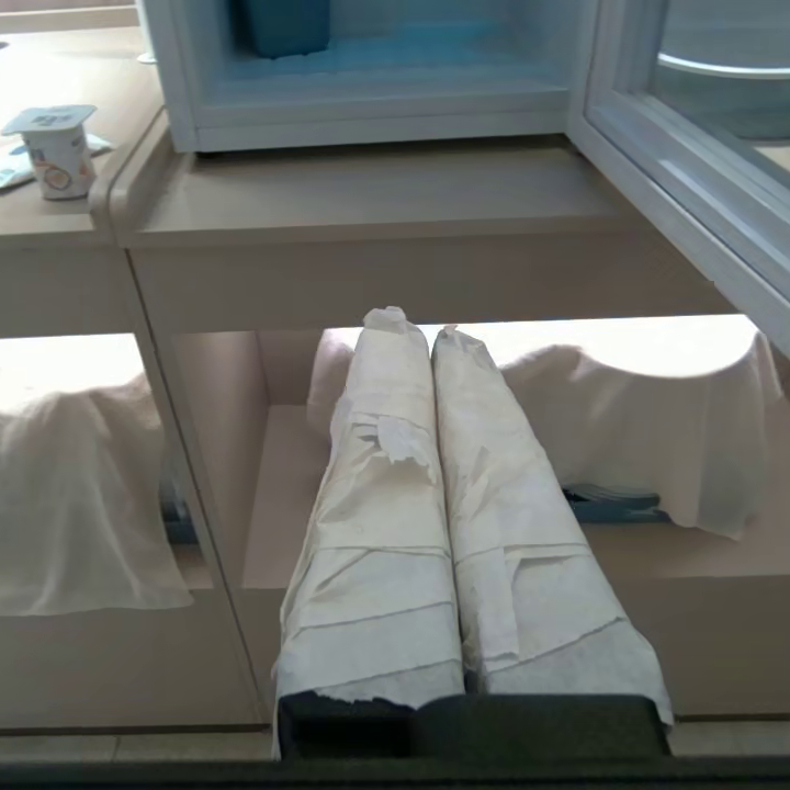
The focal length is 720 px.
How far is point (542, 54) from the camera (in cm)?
64.0
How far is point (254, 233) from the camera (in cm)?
55.1
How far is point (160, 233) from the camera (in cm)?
55.1
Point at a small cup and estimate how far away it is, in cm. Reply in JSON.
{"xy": [48, 127], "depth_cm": 55.9}
